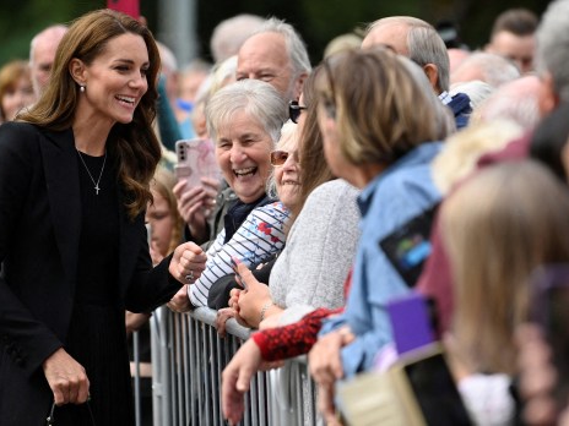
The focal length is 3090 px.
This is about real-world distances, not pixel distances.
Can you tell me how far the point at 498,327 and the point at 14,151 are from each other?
4.76 m

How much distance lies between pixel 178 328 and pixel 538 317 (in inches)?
285

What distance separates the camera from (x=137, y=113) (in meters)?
11.5

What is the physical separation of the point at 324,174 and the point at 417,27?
2247 millimetres

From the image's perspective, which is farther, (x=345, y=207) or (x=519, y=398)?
(x=345, y=207)

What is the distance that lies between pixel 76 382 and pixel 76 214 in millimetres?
578

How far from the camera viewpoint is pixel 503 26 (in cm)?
2031

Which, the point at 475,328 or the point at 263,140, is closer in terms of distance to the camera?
the point at 475,328

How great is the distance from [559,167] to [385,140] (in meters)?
1.18

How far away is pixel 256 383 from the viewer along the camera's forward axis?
1032 cm

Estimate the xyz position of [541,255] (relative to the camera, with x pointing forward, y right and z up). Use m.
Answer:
(5.77, 0.48, -0.08)

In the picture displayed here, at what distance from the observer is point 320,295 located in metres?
8.63

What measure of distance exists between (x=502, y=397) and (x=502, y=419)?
0.05 meters

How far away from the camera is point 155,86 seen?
1156 cm

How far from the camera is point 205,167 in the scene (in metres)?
13.3

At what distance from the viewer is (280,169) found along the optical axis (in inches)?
418

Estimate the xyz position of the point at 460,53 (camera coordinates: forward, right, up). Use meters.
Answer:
(16.42, 0.93, 0.85)

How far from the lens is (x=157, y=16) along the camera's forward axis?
148 ft

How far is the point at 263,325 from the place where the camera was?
8578mm

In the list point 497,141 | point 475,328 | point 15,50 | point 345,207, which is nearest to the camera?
point 475,328

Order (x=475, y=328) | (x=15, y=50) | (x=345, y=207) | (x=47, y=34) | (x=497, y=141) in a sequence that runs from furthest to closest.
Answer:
(x=15, y=50) → (x=47, y=34) → (x=345, y=207) → (x=497, y=141) → (x=475, y=328)

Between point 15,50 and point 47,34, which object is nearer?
point 47,34

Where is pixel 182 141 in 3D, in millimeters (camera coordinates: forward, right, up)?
(13220, -438, 307)
